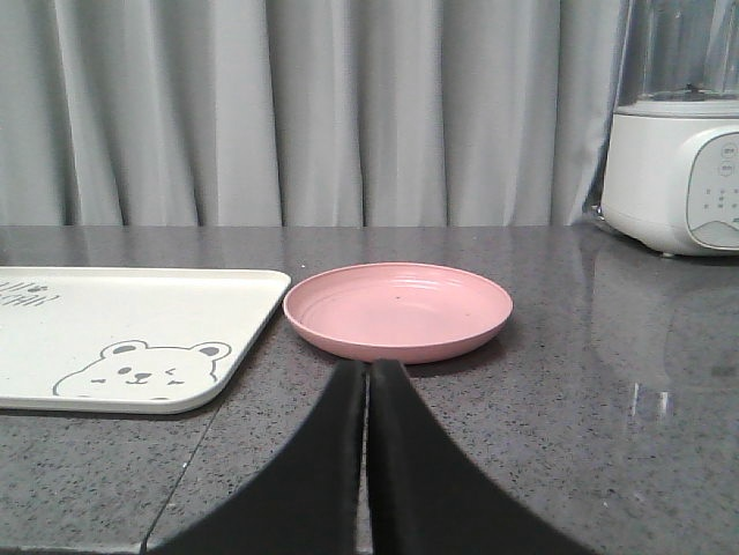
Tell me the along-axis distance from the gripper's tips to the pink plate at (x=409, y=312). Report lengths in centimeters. 37.7 cm
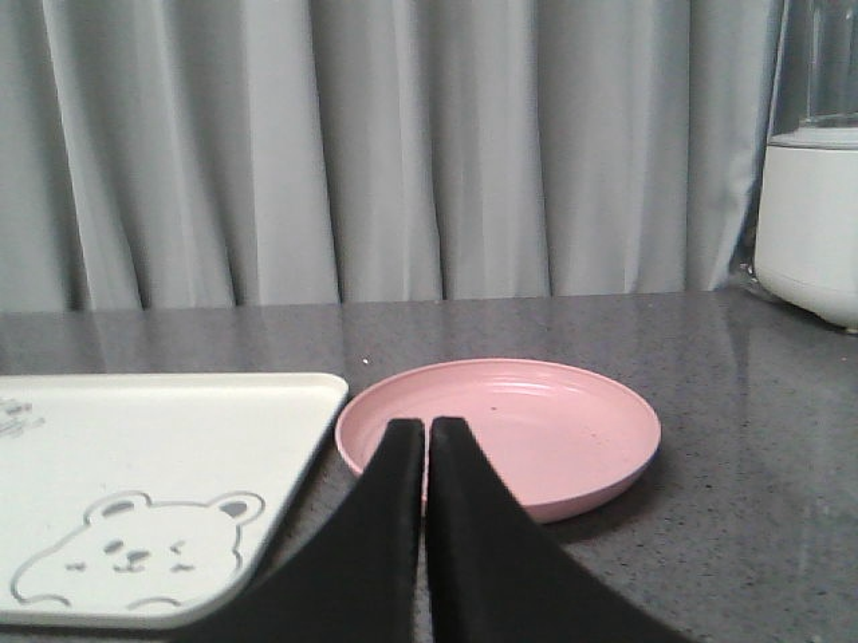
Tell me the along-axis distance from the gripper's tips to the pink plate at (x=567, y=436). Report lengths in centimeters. 27.7 cm
